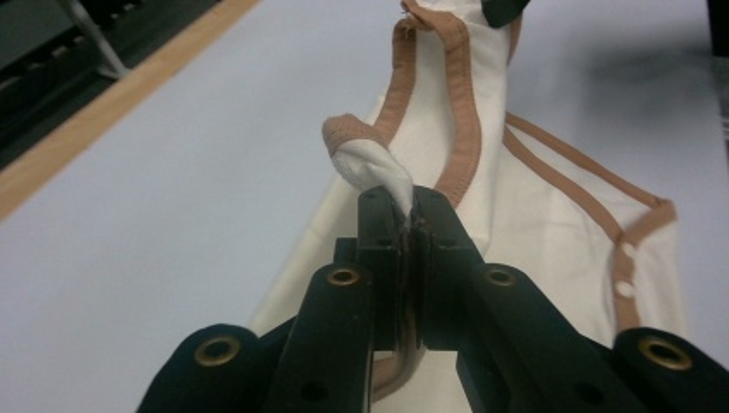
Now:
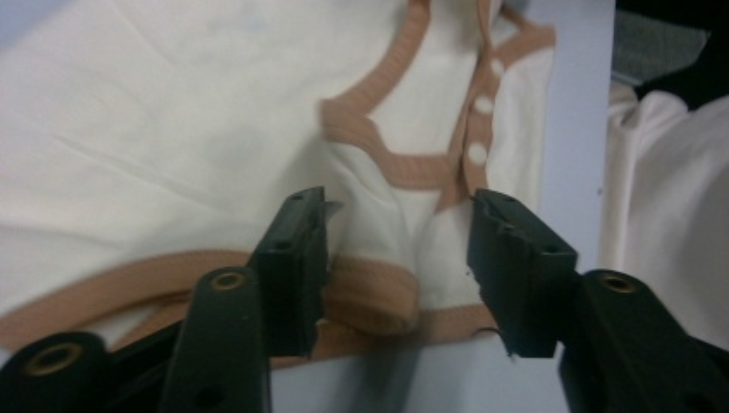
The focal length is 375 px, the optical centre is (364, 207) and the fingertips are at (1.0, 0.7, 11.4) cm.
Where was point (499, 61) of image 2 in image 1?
[629, 244]
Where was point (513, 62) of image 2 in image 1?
[640, 241]
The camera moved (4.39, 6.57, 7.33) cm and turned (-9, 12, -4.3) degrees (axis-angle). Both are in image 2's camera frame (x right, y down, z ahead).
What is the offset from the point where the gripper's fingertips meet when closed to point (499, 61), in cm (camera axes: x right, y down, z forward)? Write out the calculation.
Match in image 1: (629, 244)
Lens distortion: small
With the camera's turn undone = (629, 244) rotated by (9, -12, 4.3) degrees = (523, 199)
Shift in y = 199 - 61 = 138 px
Pixels from centre = 199 - 207 = -8 px
Depth = (focal length * move down - pixels from centre * move ahead) / shift = (375 * 6.57 - (-8) * 7.33) / 138 = (2463.75 - (-58.64)) / 138 = 2522.39 / 138 = 18.3 cm
Right of the camera = (x - centre x) * depth / focal length = (499 - 364) * 18.3 / 375 = 6.6 cm
Down from the camera = (y - centre y) * depth / focal length = (61 - 207) * 18.3 / 375 = -7.1 cm
From the fingertips = (right, down, depth) - fingertips = (6.6, -7.1, 18.3) - (1.0, 0.7, 11.4) = (5.6, -7.8, 6.9) cm
Would closing now pinch that exact spot? no
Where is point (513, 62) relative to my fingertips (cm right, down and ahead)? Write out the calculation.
Match in image 1: (640, 241)
Lens distortion: small
With the camera's turn undone = (640, 241) rotated by (9, -12, 4.3) degrees = (532, 197)
Shift in y = 197 - 62 = 135 px
Pixels from centre = 197 - 207 = -10 px
Depth = (focal length * move down - pixels from centre * move ahead) / shift = (375 * 6.57 - (-10) * 7.33) / 135 = (2463.75 - (-73.3)) / 135 = 2537.05 / 135 = 18.8 cm
Right of the camera = (x - centre x) * depth / focal length = (513 - 364) * 18.8 / 375 = 7.5 cm
Down from the camera = (y - centre y) * depth / focal length = (62 - 207) * 18.8 / 375 = -7.3 cm
From the fingertips = (right, down, depth) - fingertips = (7.5, -7.3, 18.8) - (1.0, 0.7, 11.4) = (6.5, -8.0, 7.4) cm
Would closing now pinch that exact spot? no
